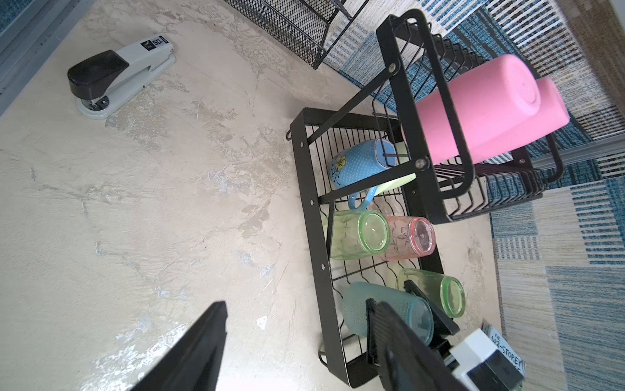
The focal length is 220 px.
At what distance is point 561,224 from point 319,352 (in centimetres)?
77.9

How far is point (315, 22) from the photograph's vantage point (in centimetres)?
45.2

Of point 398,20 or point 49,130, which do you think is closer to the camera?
point 398,20

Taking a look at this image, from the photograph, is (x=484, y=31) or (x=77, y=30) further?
(x=484, y=31)

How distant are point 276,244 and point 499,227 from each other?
0.82 meters

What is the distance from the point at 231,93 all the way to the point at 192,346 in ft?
1.32

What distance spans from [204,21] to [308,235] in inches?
16.45

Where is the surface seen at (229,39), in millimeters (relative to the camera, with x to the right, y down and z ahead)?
(-141, -272, 423)

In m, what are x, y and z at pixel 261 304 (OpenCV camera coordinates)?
(-0.063, 0.166, 0.339)

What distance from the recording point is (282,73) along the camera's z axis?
1.531 feet

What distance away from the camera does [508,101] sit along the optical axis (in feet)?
0.62

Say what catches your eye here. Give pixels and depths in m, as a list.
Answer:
- stapler (118, 80): 0.285 m
- rack (313, 216): 0.366 m

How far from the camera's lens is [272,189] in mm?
392

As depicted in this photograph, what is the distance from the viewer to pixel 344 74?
1.866 ft

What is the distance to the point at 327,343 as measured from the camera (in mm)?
344

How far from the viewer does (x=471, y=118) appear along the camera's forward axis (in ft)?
0.69

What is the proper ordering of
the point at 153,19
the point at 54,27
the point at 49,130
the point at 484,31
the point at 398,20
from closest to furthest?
the point at 398,20, the point at 49,130, the point at 54,27, the point at 153,19, the point at 484,31

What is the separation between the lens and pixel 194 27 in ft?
1.30
